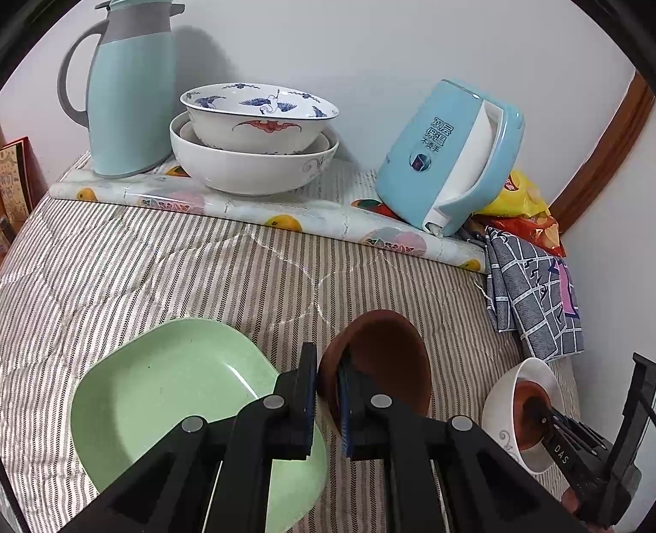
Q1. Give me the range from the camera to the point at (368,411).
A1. Around 0.070m.

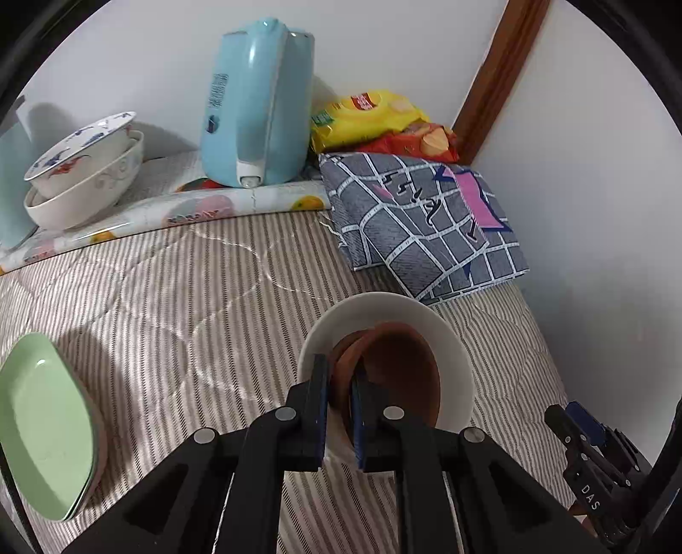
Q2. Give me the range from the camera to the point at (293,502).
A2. Around 0.141m.

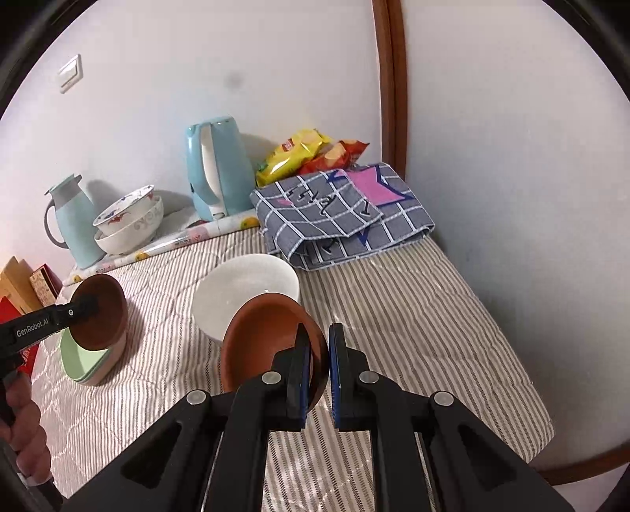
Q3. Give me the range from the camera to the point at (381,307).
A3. Around 0.291m.

